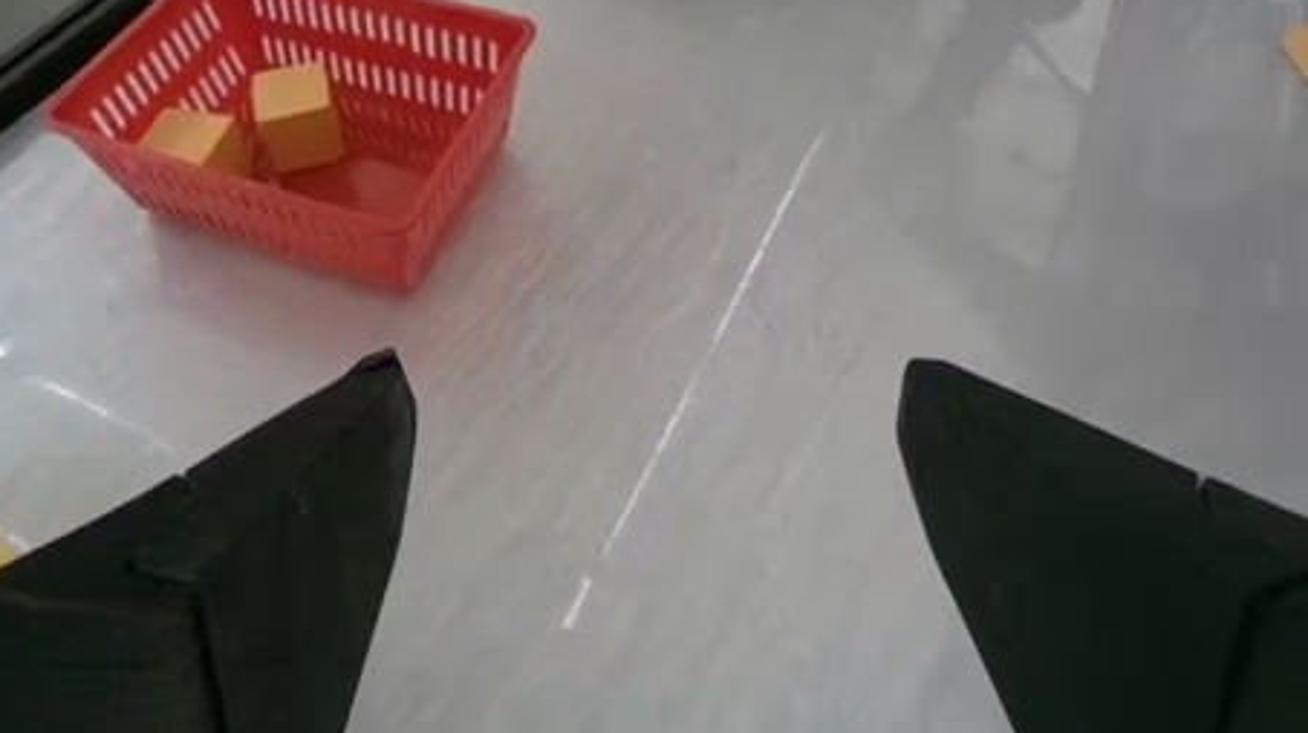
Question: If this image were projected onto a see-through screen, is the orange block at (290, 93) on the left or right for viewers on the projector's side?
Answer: Left.

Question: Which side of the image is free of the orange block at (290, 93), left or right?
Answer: Right.

